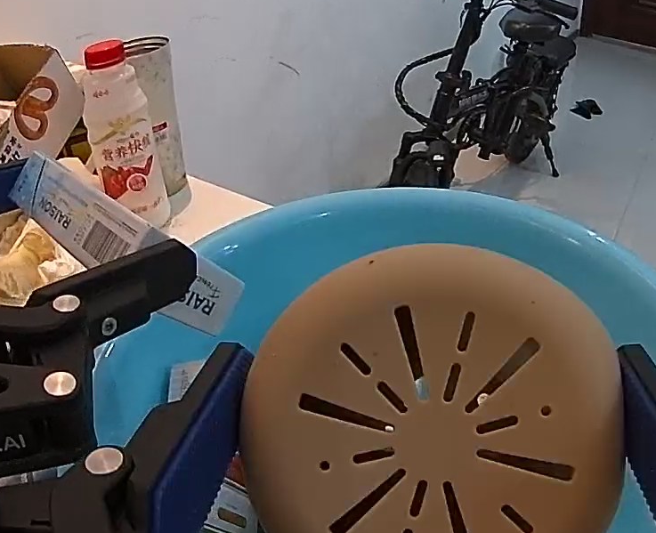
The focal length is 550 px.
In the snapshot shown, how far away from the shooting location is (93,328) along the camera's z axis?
0.408 ft

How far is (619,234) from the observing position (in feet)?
5.347

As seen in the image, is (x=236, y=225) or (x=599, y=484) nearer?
(x=599, y=484)

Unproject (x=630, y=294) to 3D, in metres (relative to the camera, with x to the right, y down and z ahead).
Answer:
(0.156, 0.018, 0.254)

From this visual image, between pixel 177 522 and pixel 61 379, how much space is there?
0.040 meters

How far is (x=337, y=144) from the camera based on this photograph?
157.2 centimetres

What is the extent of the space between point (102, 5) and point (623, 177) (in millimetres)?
1908

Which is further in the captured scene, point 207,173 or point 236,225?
point 207,173

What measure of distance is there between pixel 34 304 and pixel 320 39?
1351mm

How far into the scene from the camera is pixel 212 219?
553 mm

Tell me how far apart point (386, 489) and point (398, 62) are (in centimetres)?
173.2

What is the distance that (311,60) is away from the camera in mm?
1339

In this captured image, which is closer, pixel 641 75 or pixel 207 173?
pixel 207 173

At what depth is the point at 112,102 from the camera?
449mm

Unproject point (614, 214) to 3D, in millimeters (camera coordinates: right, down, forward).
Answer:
(996, -167, 1719)

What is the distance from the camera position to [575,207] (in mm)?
1768

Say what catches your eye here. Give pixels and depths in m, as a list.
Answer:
- tan slotted disc (435, 436): 0.096 m

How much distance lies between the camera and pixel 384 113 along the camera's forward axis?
171.3 cm
